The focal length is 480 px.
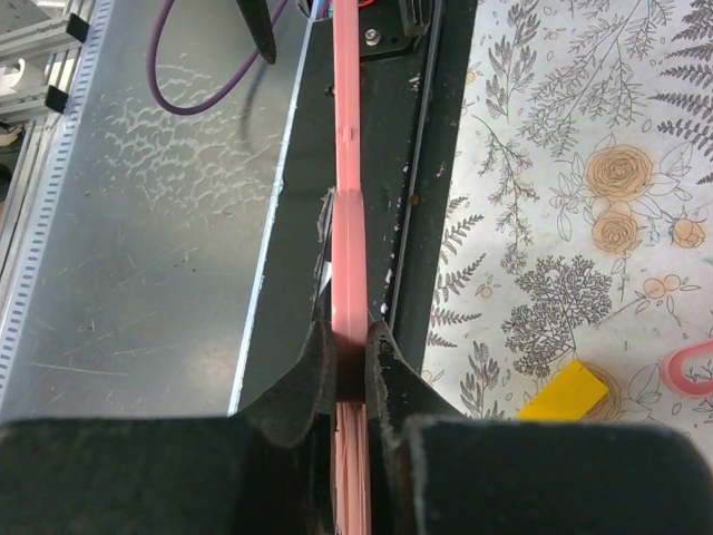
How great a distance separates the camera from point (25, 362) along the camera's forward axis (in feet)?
1.810

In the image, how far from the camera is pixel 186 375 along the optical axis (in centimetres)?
43.8

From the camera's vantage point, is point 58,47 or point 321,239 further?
point 58,47

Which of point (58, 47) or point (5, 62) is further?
point (5, 62)

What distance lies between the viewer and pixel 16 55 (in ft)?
2.332

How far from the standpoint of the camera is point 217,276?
44.9 cm

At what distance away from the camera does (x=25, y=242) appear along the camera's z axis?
2.005 feet

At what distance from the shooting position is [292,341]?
1.299 feet

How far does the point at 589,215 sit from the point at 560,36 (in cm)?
14.3

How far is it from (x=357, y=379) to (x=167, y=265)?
0.430 meters

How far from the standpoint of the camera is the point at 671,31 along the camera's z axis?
325 millimetres

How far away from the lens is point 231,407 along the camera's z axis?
408mm

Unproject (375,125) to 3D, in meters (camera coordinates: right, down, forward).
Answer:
(0.017, -0.121, 0.412)

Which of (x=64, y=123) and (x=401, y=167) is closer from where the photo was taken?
(x=401, y=167)

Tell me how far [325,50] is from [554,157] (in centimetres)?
23.9

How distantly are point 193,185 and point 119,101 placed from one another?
0.196 meters

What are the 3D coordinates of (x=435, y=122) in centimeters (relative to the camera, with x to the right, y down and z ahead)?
(6.4, -11.8, 39.3)

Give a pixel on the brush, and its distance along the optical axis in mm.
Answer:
(347, 167), 164 mm
